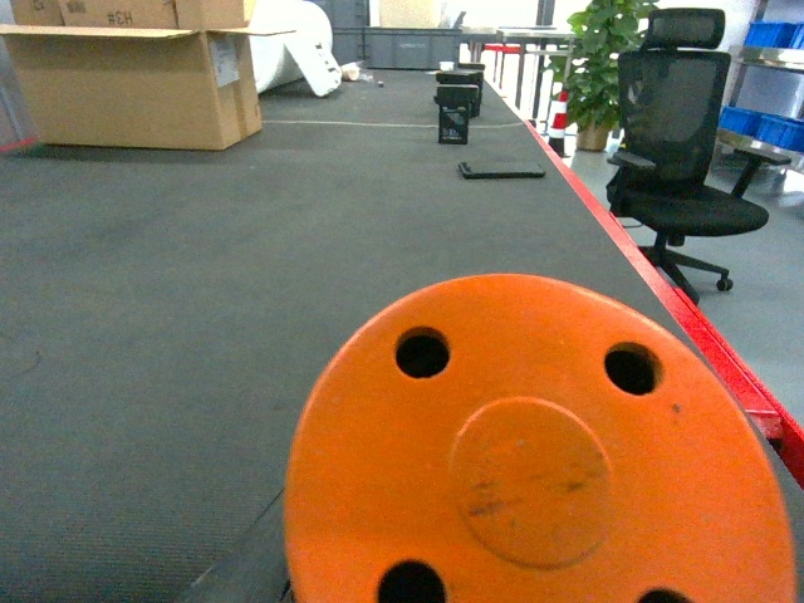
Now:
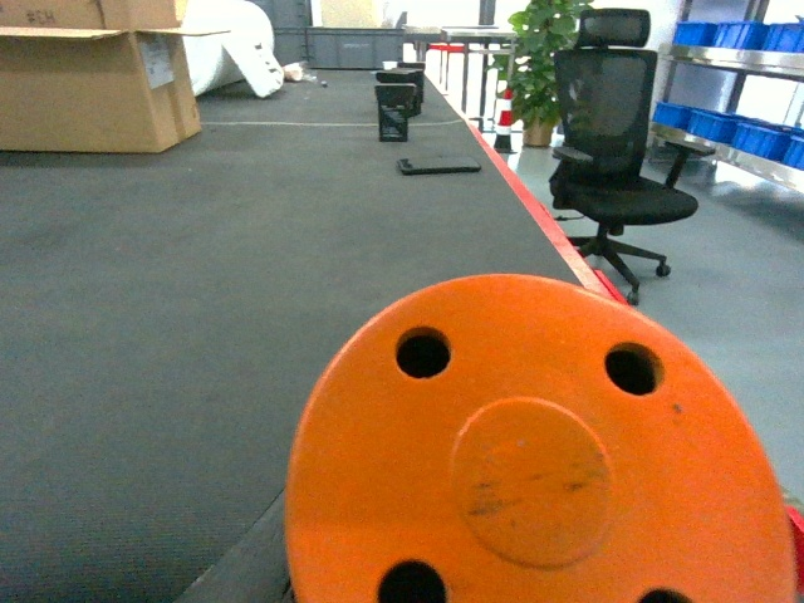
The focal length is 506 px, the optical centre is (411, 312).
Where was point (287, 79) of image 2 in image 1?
[344, 79]
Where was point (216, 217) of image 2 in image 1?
[278, 217]
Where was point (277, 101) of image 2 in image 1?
[334, 100]
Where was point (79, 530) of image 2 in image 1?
[151, 536]
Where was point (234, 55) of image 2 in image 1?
[295, 55]
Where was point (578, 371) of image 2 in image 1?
moved
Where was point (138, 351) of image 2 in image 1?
[206, 351]
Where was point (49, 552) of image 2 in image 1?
[123, 556]
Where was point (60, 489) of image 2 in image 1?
[133, 491]
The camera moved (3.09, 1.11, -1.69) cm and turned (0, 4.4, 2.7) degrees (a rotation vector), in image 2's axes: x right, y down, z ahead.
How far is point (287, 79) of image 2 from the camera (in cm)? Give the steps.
In image 1: (344, 79)
Lens distortion: small
With the camera's turn undone = (344, 79) rotated by (0, -4.4, -2.7) degrees = (293, 80)
Parallax in x = 293 - 287 = 6 px, too small to triangulate
Estimated depth ≈ 230.3 cm
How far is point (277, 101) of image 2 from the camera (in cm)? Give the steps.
In image 1: (334, 100)
Lens distortion: small
With the camera's turn undone = (334, 100) rotated by (0, -4.4, -2.7) degrees = (284, 102)
Parallax in x = 284 - 277 = 7 px, too small to triangulate
Estimated depth ≈ 183.8 cm
